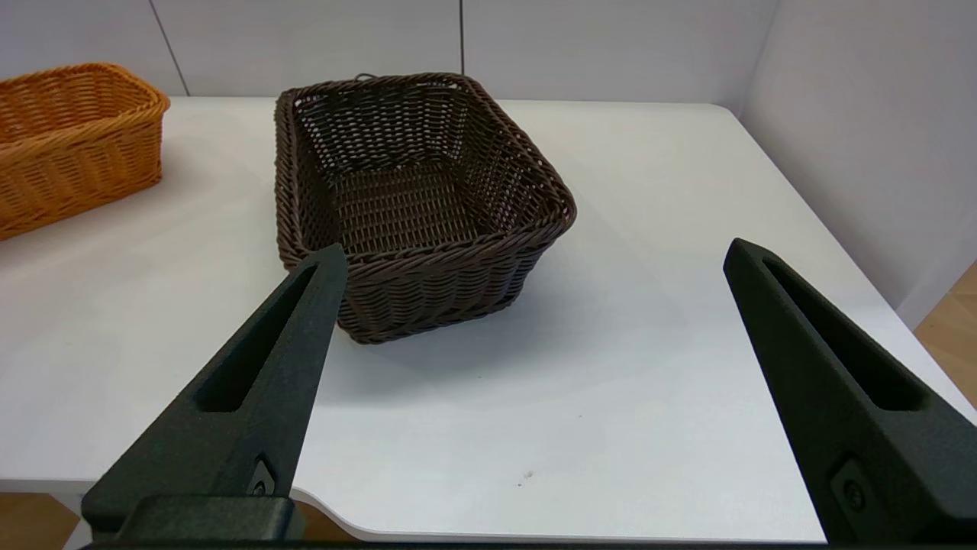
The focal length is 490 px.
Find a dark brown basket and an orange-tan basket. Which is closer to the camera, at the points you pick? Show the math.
Dark brown basket: at (412, 191), depth ≈ 51.6 cm
Orange-tan basket: at (69, 137), depth ≈ 44.4 cm
Comparison: 44.4 < 51.6
Answer: orange-tan basket
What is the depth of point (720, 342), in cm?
36.2
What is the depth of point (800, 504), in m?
0.268
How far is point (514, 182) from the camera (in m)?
0.413
